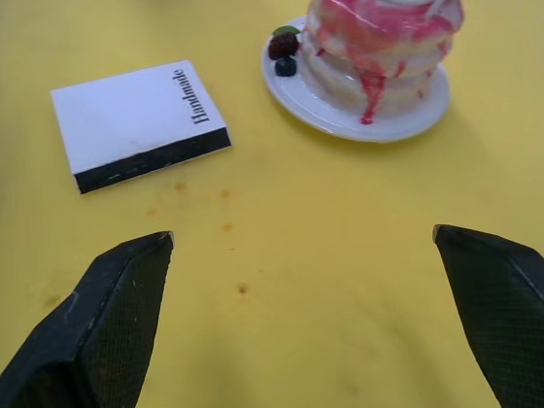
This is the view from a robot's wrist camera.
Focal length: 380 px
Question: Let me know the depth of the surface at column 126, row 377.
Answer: The z-distance from the camera to the surface at column 126, row 377 is 2.8 inches.

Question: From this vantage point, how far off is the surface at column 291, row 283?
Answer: The range from the camera to the surface at column 291, row 283 is 7.3 inches.

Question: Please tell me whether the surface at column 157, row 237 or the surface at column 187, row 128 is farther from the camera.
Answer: Looking at the surface at column 157, row 237 and the surface at column 187, row 128, the one further back is the surface at column 187, row 128.

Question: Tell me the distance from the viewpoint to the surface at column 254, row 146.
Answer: Looking through the camera, the surface at column 254, row 146 is about 9.0 inches away.

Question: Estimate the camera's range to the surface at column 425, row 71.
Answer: From the look of it, the surface at column 425, row 71 is 8.4 inches from the camera.

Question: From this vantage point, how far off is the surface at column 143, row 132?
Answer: The range from the camera to the surface at column 143, row 132 is 8.4 inches.

